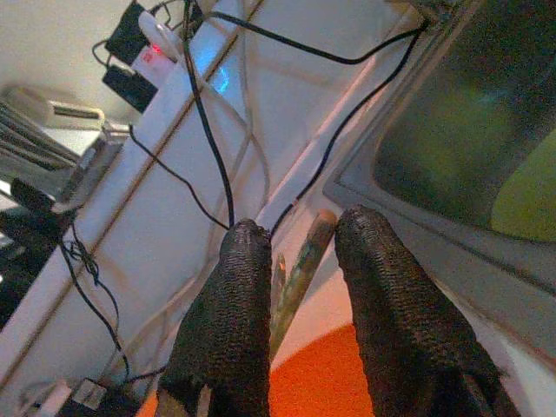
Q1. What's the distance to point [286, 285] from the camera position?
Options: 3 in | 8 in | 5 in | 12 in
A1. 5 in

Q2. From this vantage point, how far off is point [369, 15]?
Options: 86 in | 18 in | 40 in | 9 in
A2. 18 in

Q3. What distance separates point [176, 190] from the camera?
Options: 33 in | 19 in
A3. 19 in

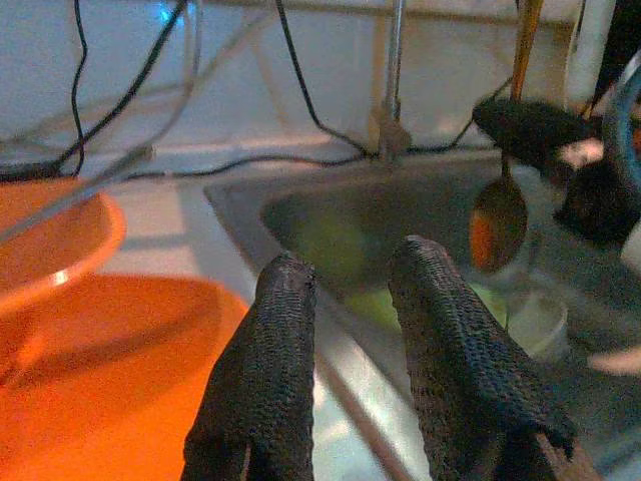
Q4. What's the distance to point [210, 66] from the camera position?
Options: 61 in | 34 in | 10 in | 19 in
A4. 19 in

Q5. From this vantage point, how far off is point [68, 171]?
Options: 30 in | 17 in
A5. 17 in

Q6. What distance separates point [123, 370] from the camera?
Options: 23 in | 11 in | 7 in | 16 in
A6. 7 in

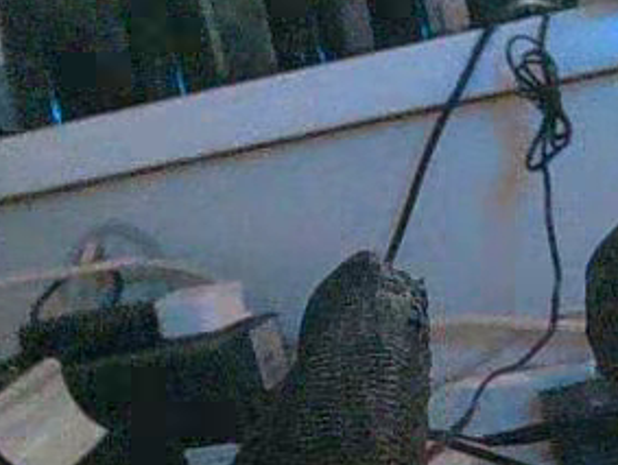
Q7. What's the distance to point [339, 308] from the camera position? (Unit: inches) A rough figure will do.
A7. 3 in

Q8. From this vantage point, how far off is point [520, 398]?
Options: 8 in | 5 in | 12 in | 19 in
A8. 19 in

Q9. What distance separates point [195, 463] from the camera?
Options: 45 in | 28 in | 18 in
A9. 18 in

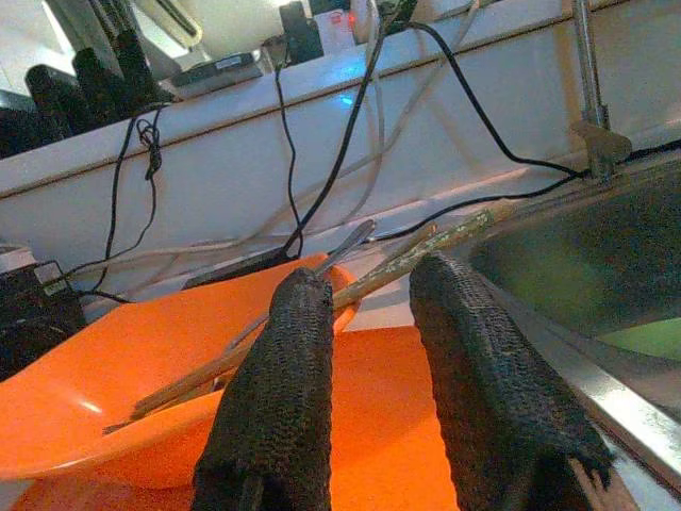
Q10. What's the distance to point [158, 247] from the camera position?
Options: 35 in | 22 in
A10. 22 in

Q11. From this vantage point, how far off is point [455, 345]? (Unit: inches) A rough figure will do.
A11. 3 in

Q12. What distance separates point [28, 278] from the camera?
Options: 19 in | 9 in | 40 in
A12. 19 in

